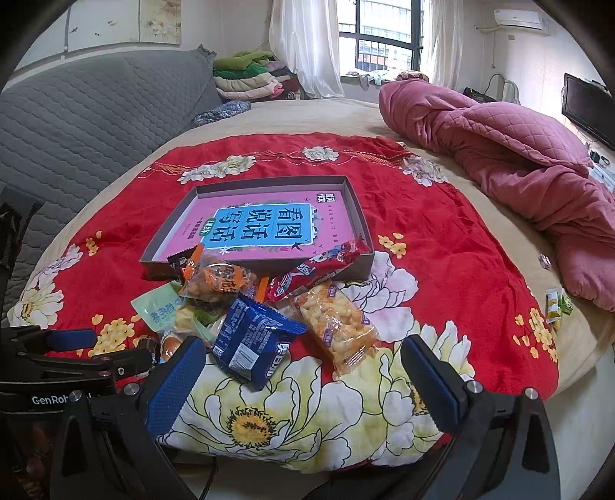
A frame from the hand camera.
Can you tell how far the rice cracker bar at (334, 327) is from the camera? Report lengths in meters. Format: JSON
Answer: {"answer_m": 0.196}
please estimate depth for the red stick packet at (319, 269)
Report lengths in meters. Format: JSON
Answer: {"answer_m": 0.228}
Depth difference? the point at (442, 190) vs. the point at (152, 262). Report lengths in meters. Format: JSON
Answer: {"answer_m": 0.207}
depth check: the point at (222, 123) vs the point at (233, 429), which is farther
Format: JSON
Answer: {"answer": "point at (222, 123)"}
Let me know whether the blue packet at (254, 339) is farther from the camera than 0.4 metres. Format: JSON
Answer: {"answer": false}
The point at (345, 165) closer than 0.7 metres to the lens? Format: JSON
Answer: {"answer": true}
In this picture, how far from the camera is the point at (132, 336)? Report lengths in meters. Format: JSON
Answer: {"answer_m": 0.205}
